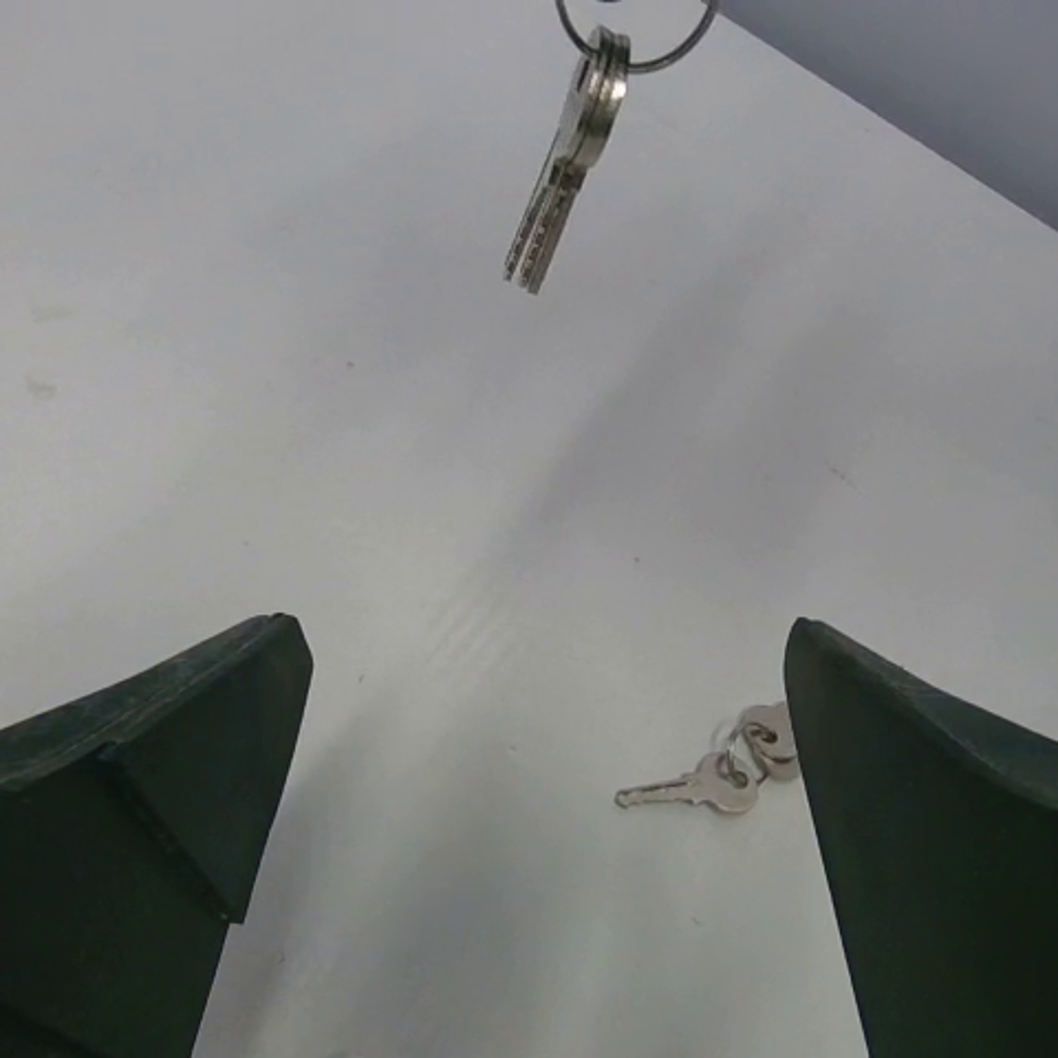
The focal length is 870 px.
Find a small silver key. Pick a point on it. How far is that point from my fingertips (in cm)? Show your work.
Where the fingertips would meet: at (542, 631), depth: about 15.0 cm
Small silver key: at (768, 732), depth: about 26.9 cm
Ahead = object depth - fingertip depth = 26.9 - 15.0 = 11.9 cm
Right of the fingertips: about 6.7 cm
Down from the fingertips: about 4.5 cm
Straight-line distance = sqrt(ahead^2 + right^2 + down^2) = sqrt(11.9^2 + 6.7^2 + 4.5^2) = 14.4 cm
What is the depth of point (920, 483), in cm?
35.9
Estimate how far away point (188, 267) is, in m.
0.300
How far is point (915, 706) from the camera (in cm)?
10.1
